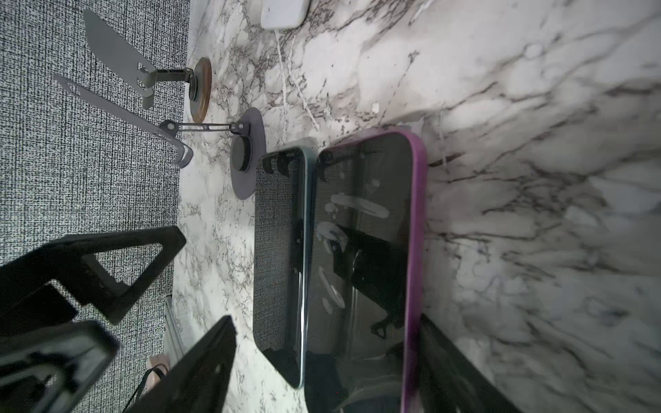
### Stretching a string straight from the camera to each, which of the purple-cased phone at (365, 250) or the dark green-edged phone at (282, 250) needs less string?
The purple-cased phone.

### Would the purple-cased phone at (365, 250) need a longer hook than the dark green-edged phone at (282, 250) to pull it in to the camera?
No.

